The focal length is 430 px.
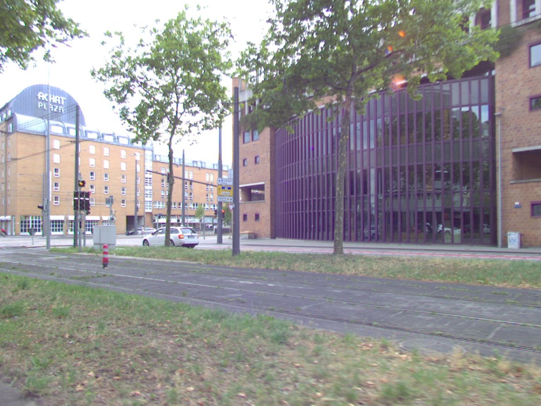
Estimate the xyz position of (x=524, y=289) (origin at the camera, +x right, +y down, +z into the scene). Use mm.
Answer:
(5442, 1812, 9383)

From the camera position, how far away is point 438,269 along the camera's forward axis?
12.2 meters

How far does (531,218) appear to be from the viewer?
2788 cm

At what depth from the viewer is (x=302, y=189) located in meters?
39.9

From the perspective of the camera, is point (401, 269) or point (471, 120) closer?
point (401, 269)

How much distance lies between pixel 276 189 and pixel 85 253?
25915 millimetres

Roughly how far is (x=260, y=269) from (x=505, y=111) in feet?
76.2

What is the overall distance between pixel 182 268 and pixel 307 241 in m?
25.1

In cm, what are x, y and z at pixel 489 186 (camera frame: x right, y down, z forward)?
(1514, -112, 3036)

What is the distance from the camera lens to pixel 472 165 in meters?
35.9

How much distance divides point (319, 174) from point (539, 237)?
55.6 feet

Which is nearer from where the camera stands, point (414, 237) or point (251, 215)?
point (414, 237)

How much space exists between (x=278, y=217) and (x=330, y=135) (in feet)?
40.2

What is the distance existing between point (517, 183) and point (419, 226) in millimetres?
6799

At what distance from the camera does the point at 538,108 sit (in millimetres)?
27808

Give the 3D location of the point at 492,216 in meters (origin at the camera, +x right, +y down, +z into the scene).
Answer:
(15.23, 0.94, 30.05)

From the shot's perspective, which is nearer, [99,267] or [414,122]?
[99,267]

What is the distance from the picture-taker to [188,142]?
895 inches

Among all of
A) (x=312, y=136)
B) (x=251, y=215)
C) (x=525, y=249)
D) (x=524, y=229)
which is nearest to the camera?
(x=525, y=249)

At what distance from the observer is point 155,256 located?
19937mm

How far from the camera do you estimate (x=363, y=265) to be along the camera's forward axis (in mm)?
13864

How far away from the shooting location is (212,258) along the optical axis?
17690 mm

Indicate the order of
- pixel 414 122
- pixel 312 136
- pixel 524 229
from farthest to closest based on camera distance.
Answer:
pixel 312 136, pixel 414 122, pixel 524 229
